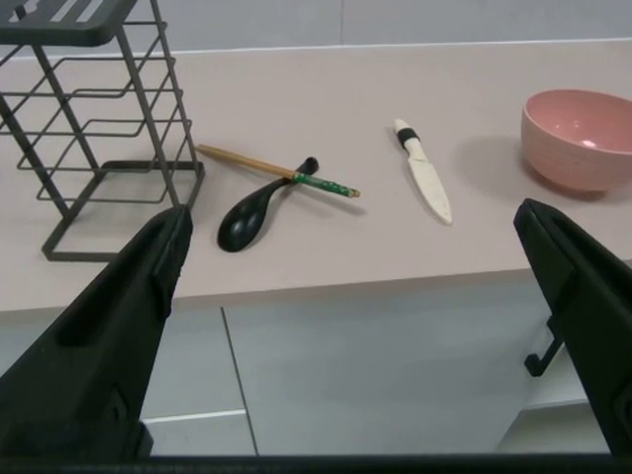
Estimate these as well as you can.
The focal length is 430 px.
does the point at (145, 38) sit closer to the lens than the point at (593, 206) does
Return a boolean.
False
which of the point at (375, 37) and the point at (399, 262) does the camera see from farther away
The point at (375, 37)
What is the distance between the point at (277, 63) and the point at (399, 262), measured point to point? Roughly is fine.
Approximately 52 cm
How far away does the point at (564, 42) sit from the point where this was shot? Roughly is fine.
Approximately 86 cm
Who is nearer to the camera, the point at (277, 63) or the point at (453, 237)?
The point at (453, 237)
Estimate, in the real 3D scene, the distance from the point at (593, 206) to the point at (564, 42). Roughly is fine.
Approximately 58 cm
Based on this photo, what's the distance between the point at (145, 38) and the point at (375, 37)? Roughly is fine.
Approximately 42 cm
